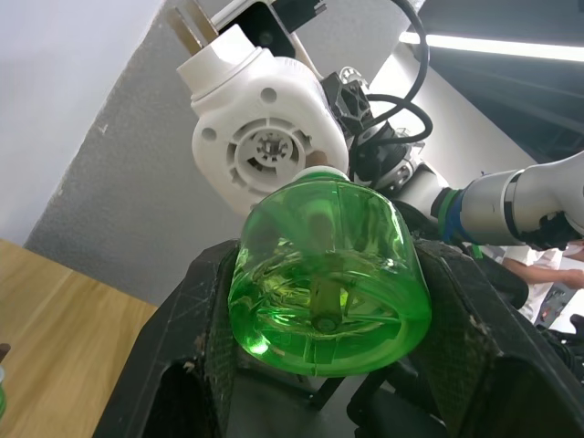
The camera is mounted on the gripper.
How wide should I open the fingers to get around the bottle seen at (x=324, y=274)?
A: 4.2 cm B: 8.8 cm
A

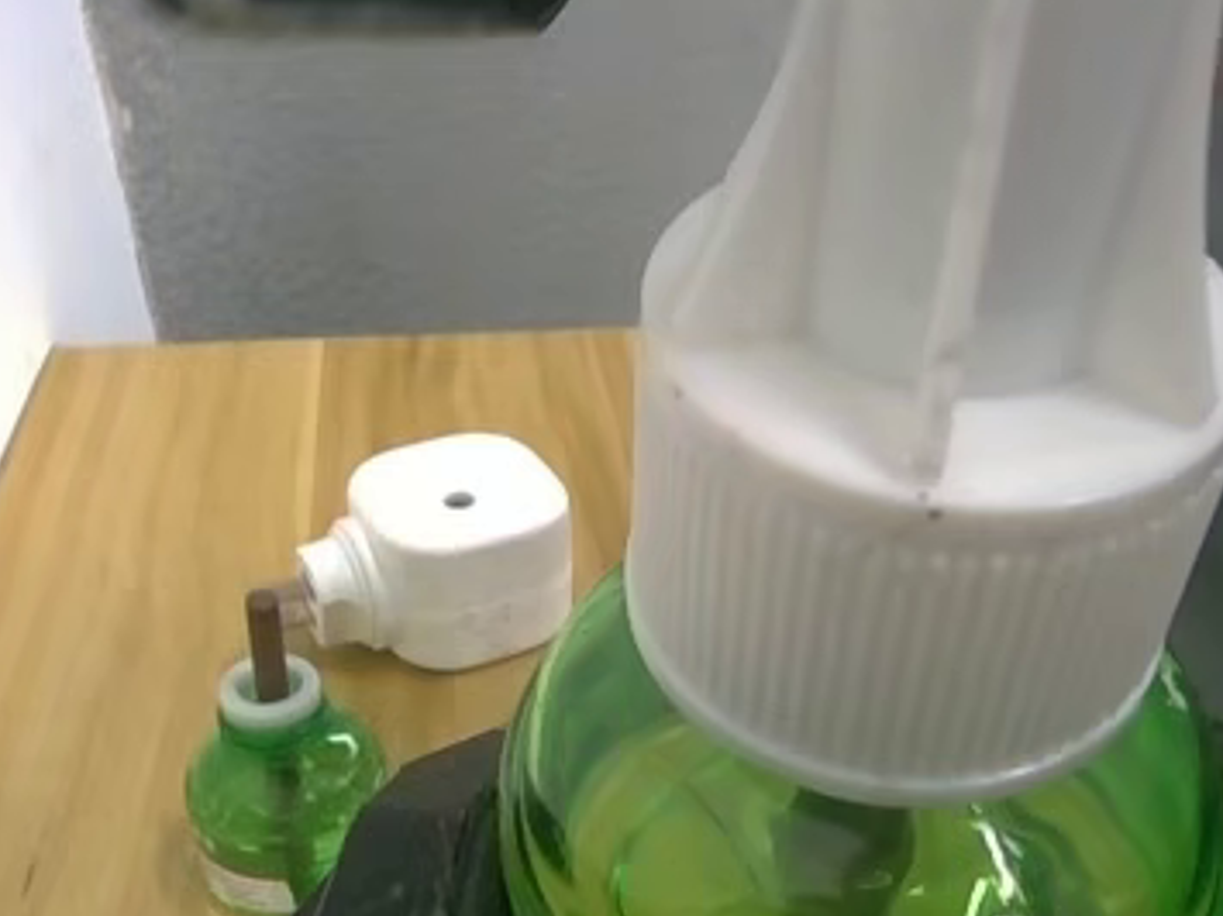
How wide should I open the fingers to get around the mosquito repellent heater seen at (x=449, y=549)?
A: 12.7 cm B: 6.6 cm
B

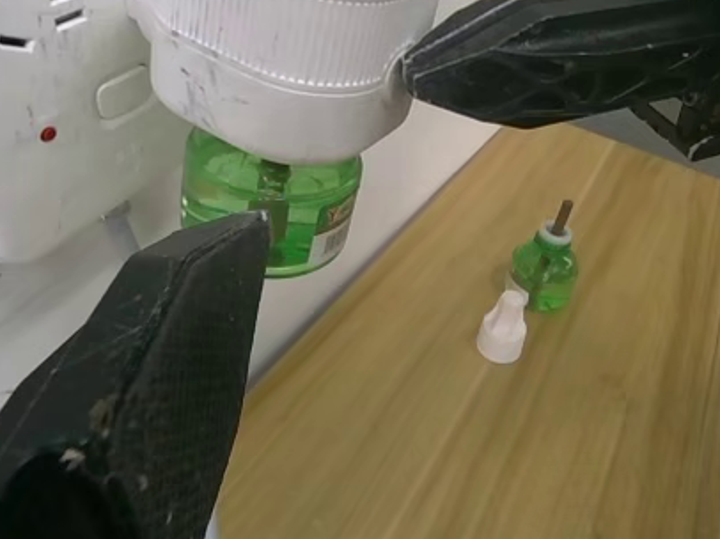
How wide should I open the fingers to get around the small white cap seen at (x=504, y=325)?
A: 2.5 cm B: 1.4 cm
A

